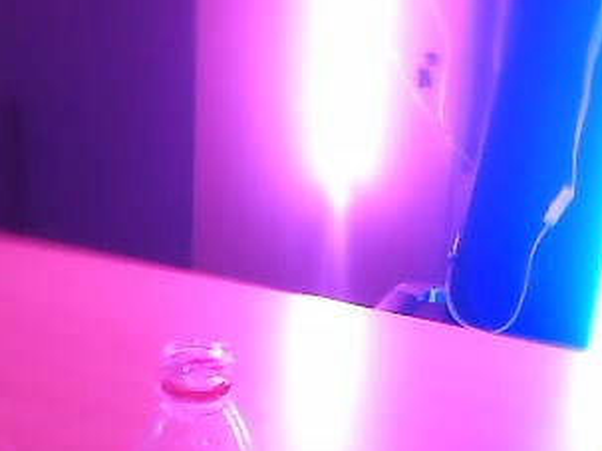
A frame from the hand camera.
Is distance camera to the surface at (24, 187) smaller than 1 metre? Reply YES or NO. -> NO.
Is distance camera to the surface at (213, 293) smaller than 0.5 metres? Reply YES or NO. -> NO.
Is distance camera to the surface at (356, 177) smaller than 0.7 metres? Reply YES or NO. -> NO.
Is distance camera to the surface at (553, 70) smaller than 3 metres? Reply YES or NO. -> YES.
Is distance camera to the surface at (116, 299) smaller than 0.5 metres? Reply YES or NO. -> NO.
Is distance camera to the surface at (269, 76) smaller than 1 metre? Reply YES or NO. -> NO.
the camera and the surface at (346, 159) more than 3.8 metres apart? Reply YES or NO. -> NO.
